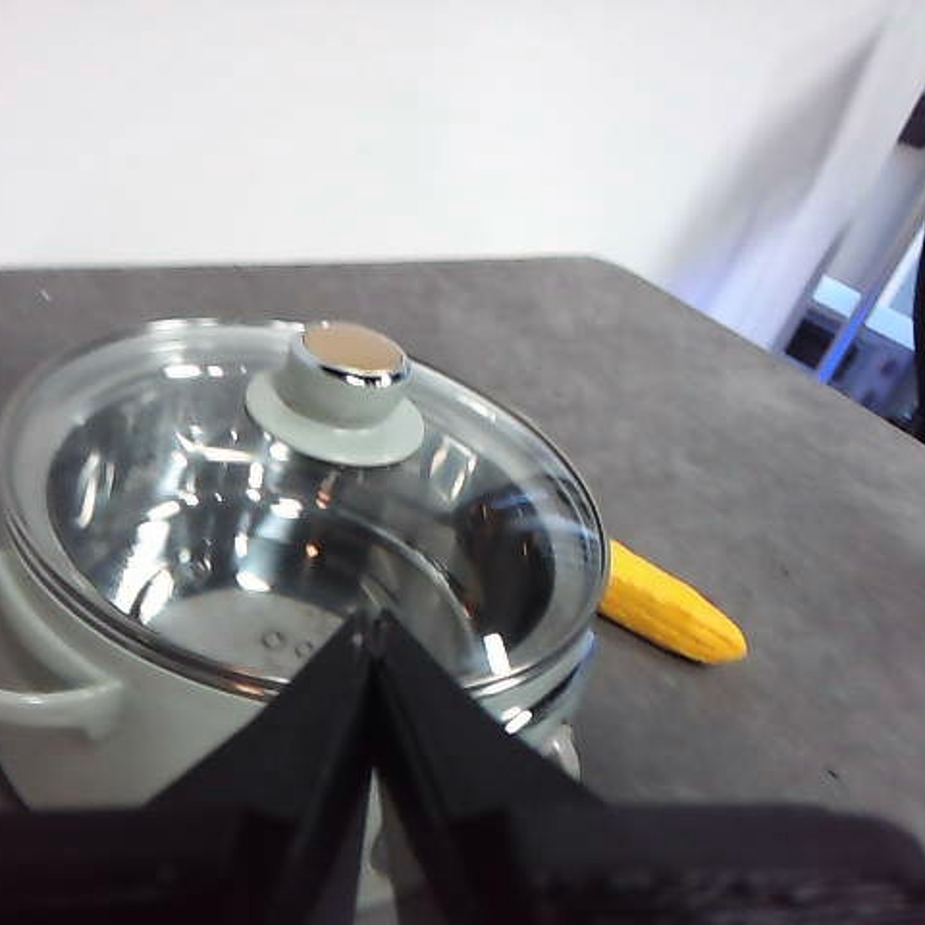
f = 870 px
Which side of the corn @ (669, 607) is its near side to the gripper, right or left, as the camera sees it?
left

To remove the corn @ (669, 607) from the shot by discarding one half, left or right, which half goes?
right

